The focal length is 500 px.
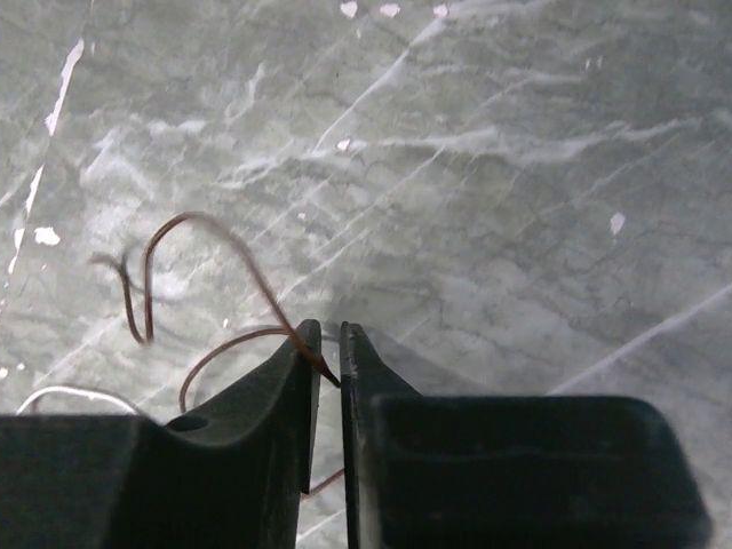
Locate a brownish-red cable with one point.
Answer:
(187, 215)

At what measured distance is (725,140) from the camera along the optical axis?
5.12 inches

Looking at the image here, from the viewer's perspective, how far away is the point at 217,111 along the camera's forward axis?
0.143 metres

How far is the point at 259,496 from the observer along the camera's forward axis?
64 mm

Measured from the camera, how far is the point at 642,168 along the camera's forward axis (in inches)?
5.28

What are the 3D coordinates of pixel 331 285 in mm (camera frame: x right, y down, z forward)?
(-11, 3, 154)

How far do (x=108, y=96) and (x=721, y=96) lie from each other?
169 mm

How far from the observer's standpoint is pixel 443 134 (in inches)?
5.42

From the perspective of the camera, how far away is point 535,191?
139mm

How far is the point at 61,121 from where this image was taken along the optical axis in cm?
15.0

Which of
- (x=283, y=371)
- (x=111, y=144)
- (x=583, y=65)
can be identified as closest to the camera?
(x=283, y=371)

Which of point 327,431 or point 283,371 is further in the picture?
point 327,431

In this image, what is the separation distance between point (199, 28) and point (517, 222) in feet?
0.345

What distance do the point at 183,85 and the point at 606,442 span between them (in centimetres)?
14.5

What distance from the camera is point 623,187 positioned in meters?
0.136

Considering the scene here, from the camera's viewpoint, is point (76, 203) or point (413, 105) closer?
point (413, 105)

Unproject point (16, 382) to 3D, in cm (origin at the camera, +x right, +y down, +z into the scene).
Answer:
(-13.1, 4.1, 18.0)

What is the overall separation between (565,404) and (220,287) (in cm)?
13.8
